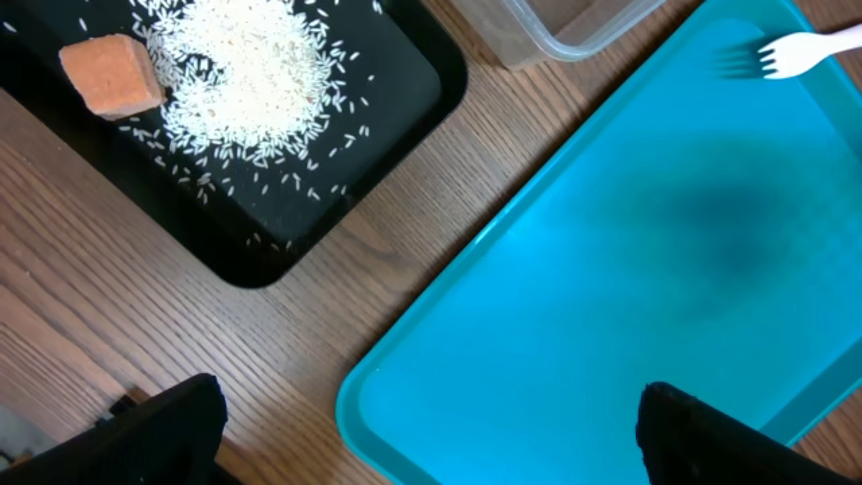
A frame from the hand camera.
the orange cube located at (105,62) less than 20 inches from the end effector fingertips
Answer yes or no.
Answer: yes
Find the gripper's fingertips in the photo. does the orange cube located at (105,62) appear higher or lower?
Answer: The orange cube located at (105,62) is higher in the photo.
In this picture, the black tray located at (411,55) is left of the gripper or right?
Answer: Left.
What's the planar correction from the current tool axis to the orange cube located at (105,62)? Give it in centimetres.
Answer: It's 17.5 centimetres left and 5.7 centimetres up.
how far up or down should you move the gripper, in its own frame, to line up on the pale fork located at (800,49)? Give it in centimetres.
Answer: Move 6.2 centimetres up.
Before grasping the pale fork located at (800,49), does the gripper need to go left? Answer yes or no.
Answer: no
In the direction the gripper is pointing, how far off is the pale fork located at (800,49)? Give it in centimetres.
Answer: About 22.7 centimetres along the axis.
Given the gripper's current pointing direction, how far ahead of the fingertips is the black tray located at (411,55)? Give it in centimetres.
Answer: Estimated 22.3 centimetres.
